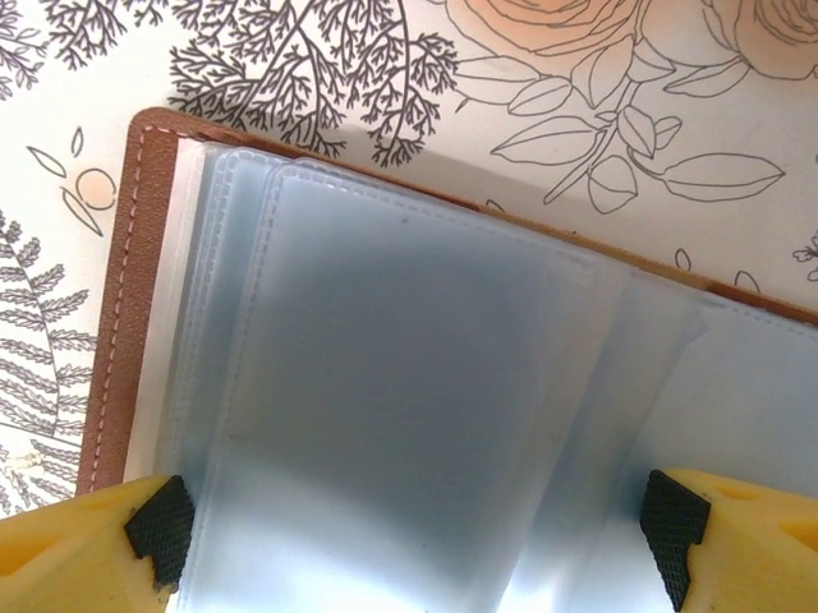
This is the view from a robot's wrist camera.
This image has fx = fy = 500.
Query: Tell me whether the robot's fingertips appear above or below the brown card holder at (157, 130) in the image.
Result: below
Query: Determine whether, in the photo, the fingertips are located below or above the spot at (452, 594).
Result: above
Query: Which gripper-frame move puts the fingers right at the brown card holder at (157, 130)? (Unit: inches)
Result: left: 1.8, up: 2.5, forward: 0.8
